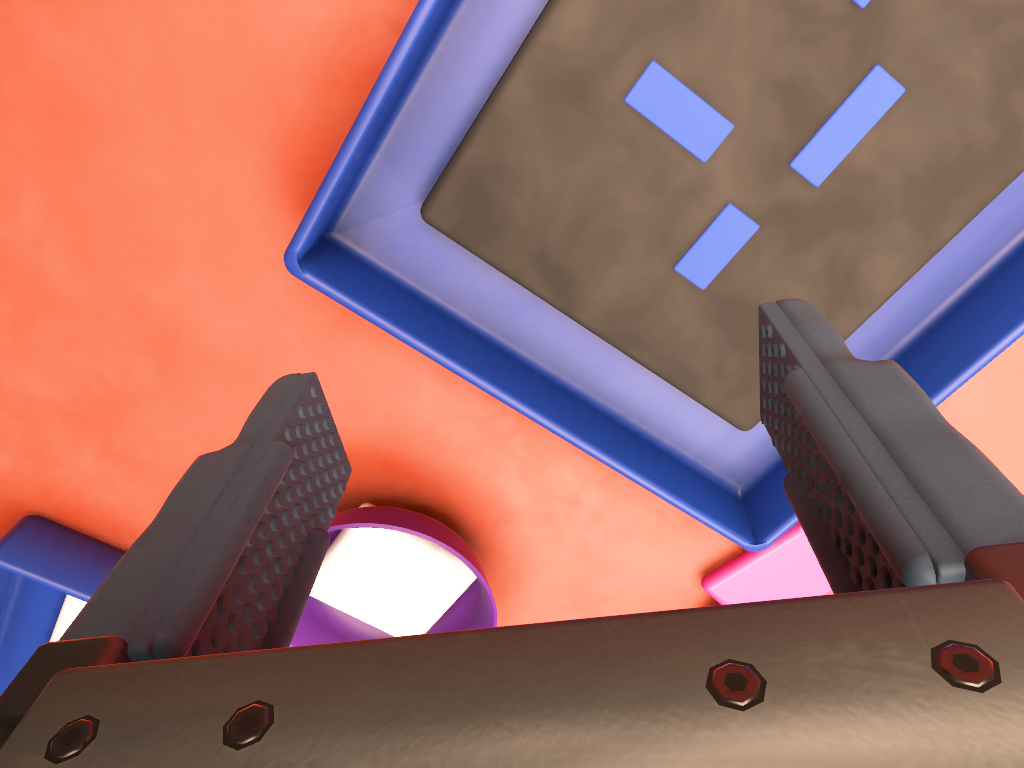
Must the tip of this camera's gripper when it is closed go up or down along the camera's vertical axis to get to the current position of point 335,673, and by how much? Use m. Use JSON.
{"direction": "down", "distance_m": 0.026}

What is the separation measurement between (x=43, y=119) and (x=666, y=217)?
0.34m

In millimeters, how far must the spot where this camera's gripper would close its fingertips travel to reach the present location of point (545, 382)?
264

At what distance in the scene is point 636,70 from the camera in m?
0.33

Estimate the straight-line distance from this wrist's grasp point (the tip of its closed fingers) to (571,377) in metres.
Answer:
0.27

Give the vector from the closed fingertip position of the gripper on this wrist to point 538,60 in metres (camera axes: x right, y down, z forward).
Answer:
(0.007, -0.155, 0.172)

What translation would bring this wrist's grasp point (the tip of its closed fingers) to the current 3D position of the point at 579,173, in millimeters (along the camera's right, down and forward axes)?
(28, -109, 197)

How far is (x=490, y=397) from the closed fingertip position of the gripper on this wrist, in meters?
0.29

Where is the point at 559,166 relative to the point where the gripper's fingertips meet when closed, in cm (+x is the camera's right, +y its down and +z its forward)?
(1.8, -11.3, 19.6)

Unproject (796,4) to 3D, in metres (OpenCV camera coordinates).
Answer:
(0.128, -0.171, 0.310)

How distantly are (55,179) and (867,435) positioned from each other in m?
0.44

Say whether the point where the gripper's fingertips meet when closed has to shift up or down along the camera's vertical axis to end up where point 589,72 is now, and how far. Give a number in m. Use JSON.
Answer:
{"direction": "up", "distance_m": 0.150}

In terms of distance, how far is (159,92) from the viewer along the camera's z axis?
36.0cm

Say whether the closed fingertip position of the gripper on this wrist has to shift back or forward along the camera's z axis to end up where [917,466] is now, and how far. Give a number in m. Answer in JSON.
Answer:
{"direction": "back", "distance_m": 0.065}

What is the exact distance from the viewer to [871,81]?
0.32 m

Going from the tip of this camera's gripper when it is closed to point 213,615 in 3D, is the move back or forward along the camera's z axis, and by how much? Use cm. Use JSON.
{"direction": "back", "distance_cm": 5.2}

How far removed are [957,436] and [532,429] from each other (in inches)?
14.31

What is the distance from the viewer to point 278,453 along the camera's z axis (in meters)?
0.13

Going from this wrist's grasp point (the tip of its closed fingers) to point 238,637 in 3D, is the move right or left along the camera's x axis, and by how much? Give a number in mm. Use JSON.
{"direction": "left", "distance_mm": 49}

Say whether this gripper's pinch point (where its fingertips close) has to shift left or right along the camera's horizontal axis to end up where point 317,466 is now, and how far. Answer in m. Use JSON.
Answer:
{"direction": "left", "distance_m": 0.047}
